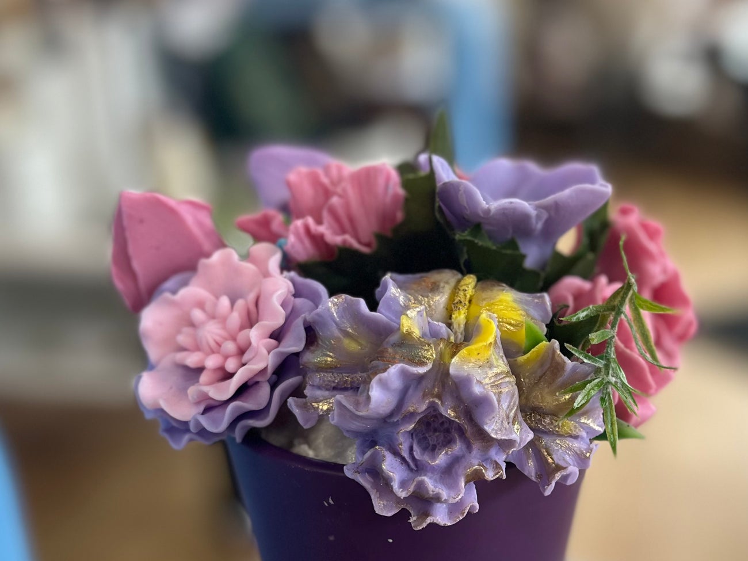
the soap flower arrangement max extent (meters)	0.170
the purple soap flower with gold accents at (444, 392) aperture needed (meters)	0.085
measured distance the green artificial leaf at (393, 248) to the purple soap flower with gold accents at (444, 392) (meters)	0.066
